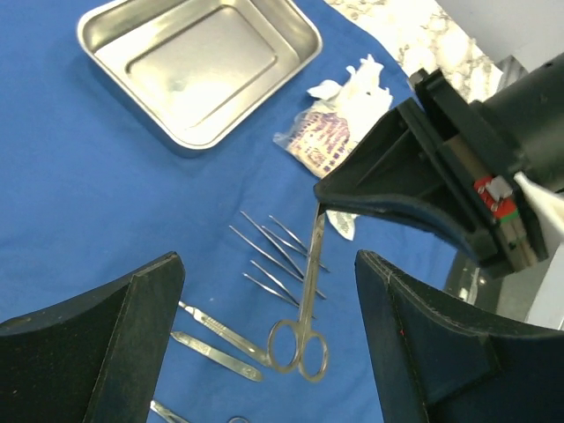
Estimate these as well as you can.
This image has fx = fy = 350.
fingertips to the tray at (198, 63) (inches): 12.6
